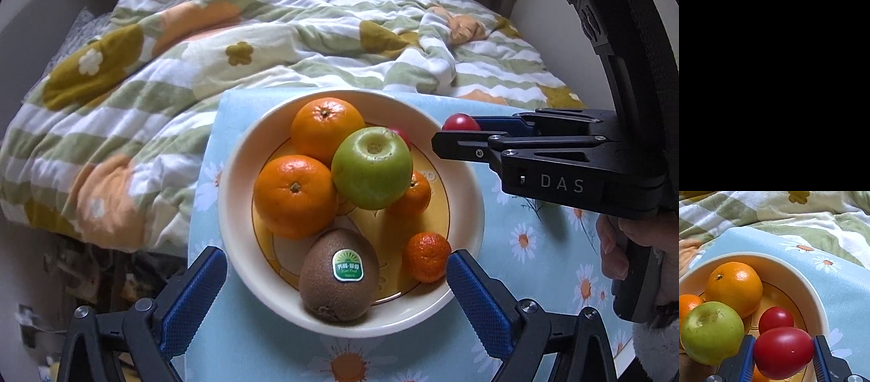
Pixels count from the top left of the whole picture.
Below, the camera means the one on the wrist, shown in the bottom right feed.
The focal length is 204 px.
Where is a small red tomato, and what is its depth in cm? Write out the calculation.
Position in the image: (775, 319)
Opposite edges: (758, 322), (792, 314)
Apparent size = √((792 - 758)² + (322 - 314)²) = 35 px
Physical size ≈ 3.0 cm
Depth = focal length · physical size / apparent size = 204 · 3.0 / 35 = 17.5 cm
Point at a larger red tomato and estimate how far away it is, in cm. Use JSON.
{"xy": [784, 353], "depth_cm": 10.1}
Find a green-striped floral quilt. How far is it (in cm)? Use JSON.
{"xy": [831, 197], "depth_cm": 51.7}
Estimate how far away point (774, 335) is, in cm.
10.8
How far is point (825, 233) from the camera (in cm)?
43.6
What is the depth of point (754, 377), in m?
0.151
